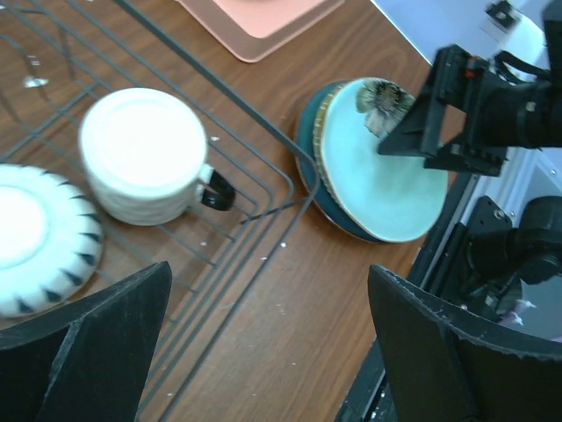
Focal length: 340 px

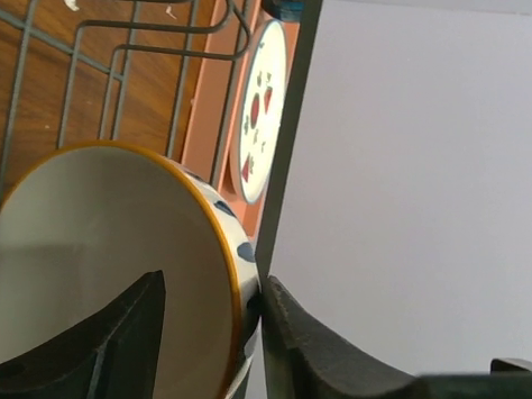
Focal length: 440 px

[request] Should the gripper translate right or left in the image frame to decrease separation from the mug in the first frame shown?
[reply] Left
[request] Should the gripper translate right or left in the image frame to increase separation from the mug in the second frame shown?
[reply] Right
